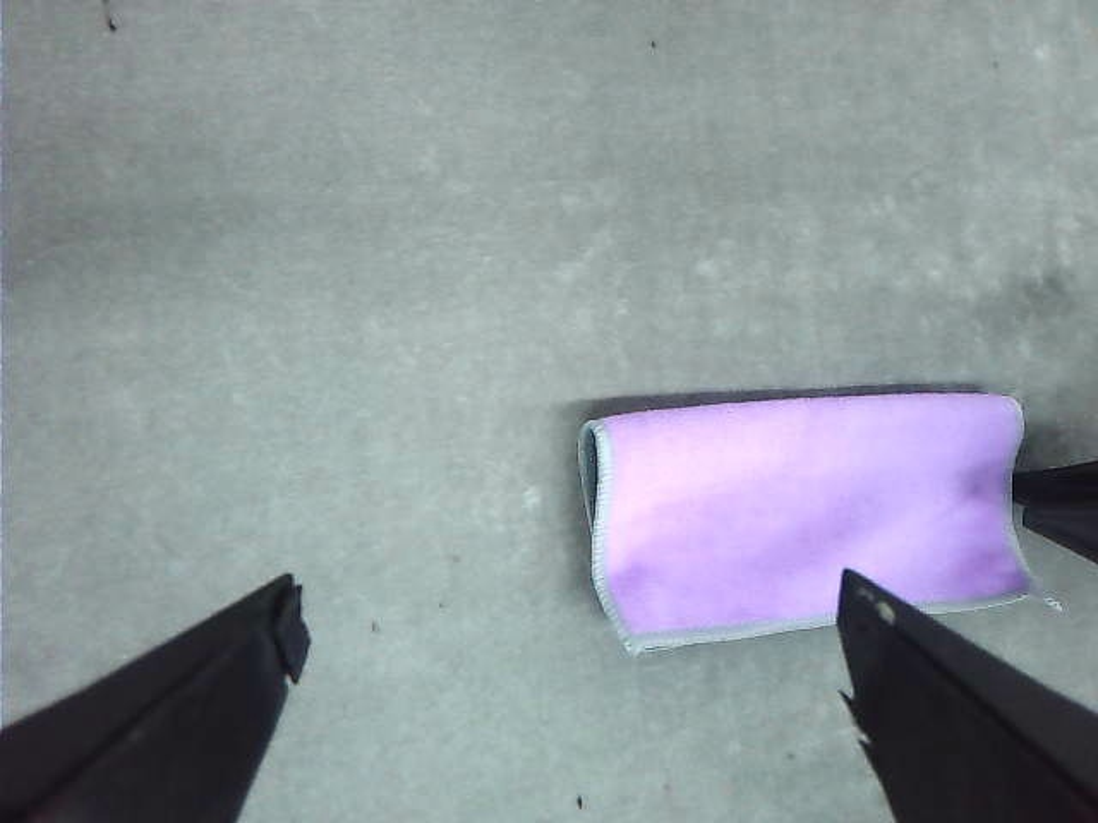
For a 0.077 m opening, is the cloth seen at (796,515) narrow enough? nope
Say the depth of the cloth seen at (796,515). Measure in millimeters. 389 mm
